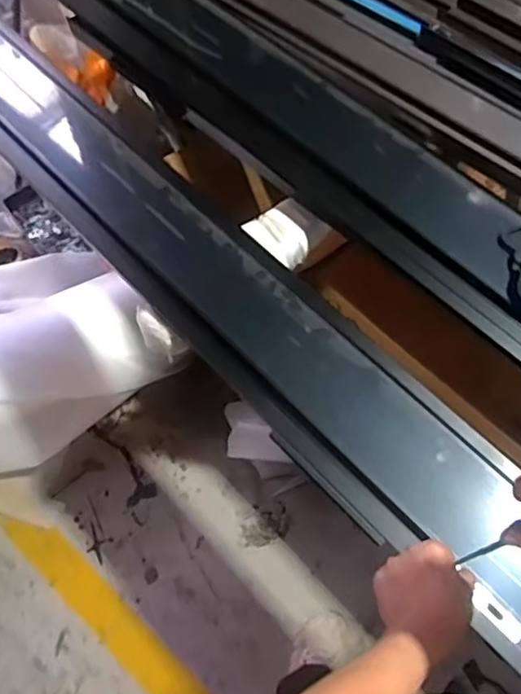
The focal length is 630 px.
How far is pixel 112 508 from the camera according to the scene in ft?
5.385

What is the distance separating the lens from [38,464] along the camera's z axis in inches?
63.36

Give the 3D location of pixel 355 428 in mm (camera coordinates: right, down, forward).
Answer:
(113, 98, 742)

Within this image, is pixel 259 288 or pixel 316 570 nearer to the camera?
pixel 259 288

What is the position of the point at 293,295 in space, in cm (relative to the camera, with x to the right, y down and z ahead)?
(4.5, -6.8, 83.8)

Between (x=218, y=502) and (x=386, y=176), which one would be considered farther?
(x=218, y=502)

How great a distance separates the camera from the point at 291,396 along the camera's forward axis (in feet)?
2.529

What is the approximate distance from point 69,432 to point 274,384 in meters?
1.008

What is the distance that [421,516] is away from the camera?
70.1 cm

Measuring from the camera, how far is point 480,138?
906 mm

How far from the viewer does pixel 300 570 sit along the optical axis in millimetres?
1488

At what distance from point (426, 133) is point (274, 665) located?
47.44 inches

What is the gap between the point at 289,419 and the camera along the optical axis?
759 mm

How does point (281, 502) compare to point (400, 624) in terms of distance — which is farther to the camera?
point (281, 502)

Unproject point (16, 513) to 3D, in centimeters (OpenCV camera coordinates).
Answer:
(-63.7, 43.7, 164.3)

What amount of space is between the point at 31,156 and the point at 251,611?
1.119 meters

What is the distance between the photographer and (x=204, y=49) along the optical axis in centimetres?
101.8

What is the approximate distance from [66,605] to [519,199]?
1362 millimetres

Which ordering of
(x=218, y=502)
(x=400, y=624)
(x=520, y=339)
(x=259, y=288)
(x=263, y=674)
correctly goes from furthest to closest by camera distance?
(x=218, y=502)
(x=263, y=674)
(x=259, y=288)
(x=520, y=339)
(x=400, y=624)

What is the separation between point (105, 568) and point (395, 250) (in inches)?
45.83

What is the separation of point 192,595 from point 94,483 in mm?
400

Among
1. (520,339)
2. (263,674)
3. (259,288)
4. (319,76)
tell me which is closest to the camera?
(520,339)

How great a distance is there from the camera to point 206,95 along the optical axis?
0.993 m
